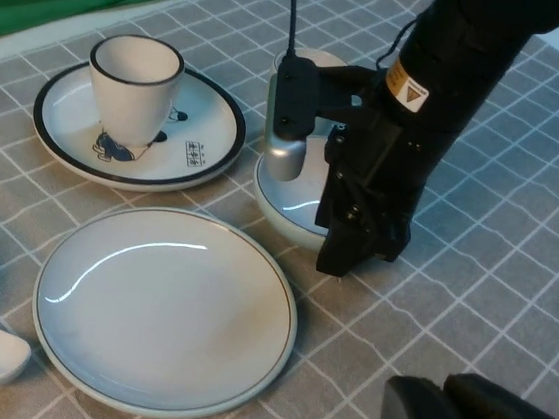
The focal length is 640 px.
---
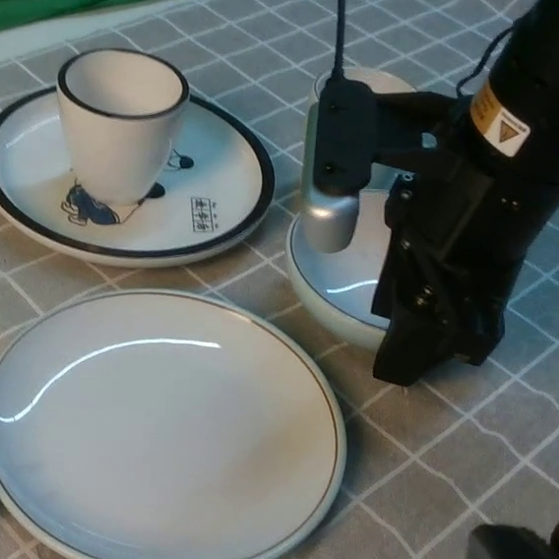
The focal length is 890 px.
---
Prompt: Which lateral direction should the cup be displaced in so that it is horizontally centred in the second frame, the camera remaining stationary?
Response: right

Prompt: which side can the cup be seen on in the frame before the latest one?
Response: left

